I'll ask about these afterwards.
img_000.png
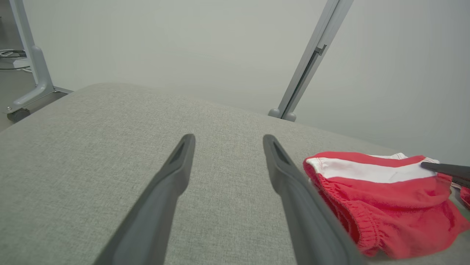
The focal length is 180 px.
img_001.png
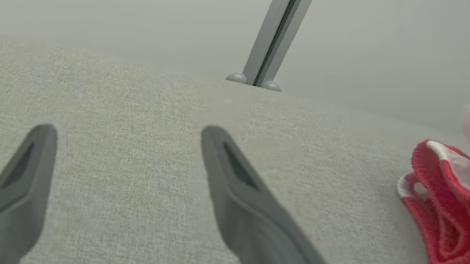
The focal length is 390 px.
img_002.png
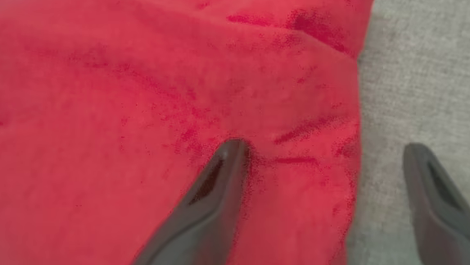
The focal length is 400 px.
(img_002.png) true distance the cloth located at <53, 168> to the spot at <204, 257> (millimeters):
71
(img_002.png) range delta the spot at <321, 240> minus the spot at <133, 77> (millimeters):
-27
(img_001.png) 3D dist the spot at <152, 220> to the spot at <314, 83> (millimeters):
636
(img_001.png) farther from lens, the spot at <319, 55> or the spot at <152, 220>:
spot at <319, 55>
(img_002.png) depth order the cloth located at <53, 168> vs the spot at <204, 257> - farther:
cloth located at <53, 168>
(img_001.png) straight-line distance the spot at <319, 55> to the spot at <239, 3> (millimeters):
189
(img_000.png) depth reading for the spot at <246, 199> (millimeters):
215
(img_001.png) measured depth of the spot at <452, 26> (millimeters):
771
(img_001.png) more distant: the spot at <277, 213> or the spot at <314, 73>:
spot at <314, 73>
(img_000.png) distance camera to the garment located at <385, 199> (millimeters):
217
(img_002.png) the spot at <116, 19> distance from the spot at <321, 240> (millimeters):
85
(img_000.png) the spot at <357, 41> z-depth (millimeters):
555
